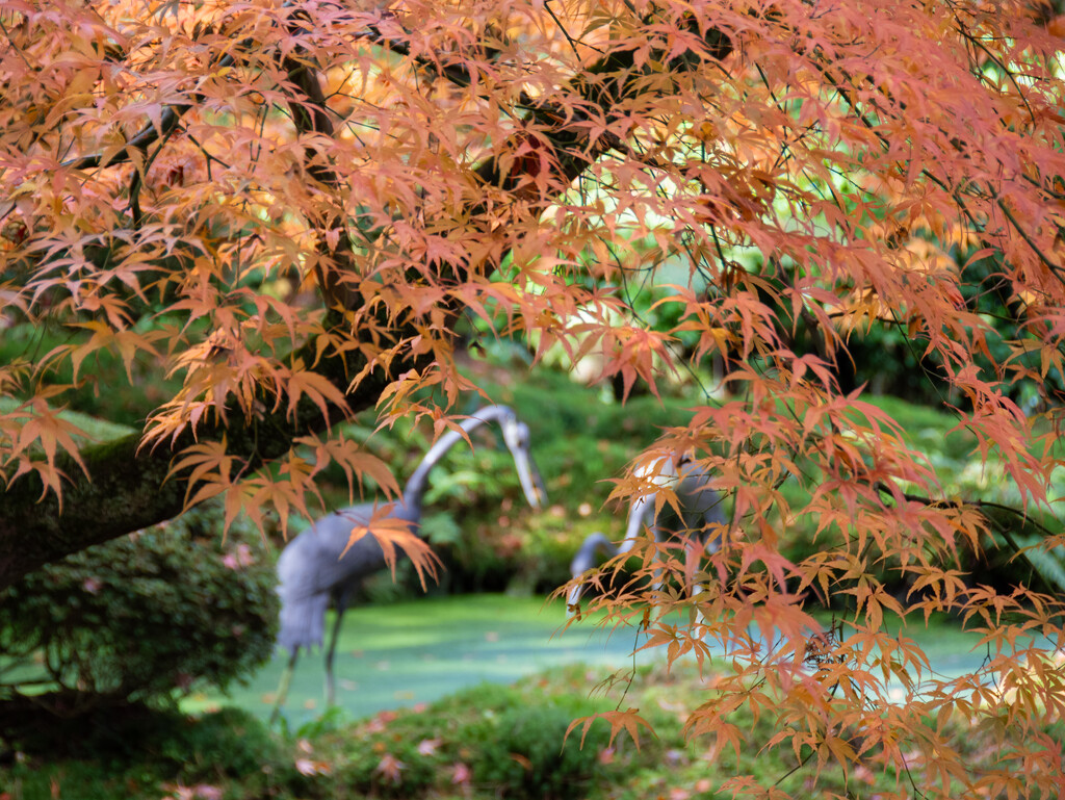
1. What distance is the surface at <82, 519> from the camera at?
approximately 3.19 meters
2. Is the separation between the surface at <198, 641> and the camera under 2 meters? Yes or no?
no
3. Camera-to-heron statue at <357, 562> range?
approximately 4.94 meters
